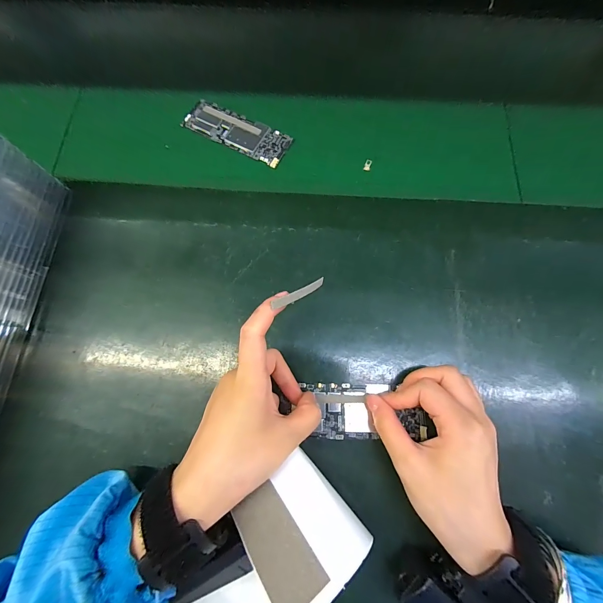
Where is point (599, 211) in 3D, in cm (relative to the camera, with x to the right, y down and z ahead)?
(29.7, -9.0, 29.4)

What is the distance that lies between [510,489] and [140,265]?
1.245 feet

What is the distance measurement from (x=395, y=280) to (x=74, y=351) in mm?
304

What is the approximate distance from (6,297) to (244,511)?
263 millimetres

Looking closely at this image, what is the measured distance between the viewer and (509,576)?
0.17 metres

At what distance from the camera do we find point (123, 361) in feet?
0.87

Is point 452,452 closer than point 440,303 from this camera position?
Yes

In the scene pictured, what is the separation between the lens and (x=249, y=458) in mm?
186

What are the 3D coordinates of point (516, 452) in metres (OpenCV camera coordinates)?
(0.178, 0.125, 0.244)

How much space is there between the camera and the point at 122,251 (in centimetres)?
29.3

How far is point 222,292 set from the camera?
280 mm

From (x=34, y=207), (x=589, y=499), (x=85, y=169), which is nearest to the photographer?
(x=589, y=499)

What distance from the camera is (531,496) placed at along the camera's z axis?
23.5 centimetres

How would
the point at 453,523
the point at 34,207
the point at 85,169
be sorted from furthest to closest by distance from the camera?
the point at 85,169
the point at 34,207
the point at 453,523

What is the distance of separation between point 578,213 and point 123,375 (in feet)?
1.51

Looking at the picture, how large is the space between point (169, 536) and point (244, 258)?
0.702ft

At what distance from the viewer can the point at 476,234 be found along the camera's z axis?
0.949 feet

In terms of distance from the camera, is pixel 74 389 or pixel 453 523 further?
pixel 74 389

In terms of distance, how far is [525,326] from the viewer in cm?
26.8

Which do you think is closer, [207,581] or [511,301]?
[207,581]

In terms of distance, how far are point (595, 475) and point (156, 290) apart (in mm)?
409

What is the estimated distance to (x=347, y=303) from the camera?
27.6 centimetres

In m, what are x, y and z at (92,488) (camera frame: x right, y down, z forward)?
(-0.149, 0.134, 0.211)
